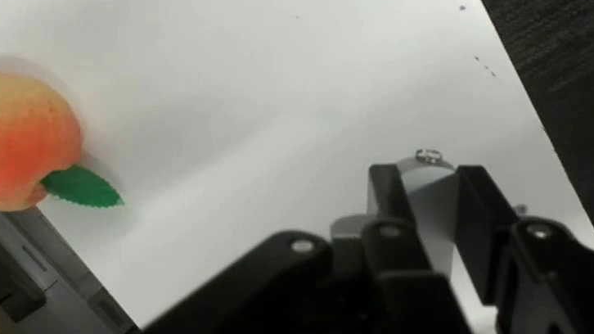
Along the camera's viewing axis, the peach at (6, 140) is 31 cm out.
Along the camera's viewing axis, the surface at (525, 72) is 114 cm out.
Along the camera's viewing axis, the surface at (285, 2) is 33 cm out.
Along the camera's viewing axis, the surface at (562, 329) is 9 cm out.
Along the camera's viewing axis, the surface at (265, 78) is 35 cm out.
